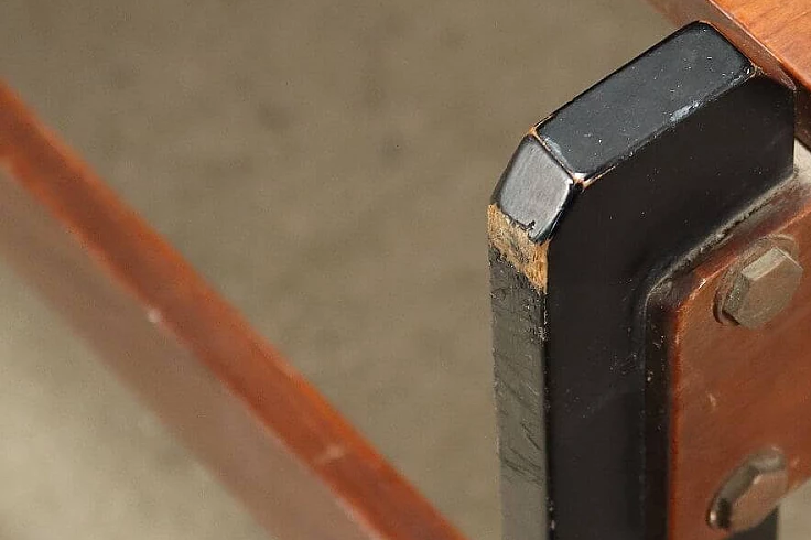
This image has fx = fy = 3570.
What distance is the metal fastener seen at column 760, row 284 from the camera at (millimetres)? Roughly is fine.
450 mm.
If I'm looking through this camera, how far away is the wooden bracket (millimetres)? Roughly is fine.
473 mm.
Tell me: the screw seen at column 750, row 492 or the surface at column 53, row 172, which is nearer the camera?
The screw seen at column 750, row 492.
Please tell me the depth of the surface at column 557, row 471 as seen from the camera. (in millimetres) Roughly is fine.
463 mm.
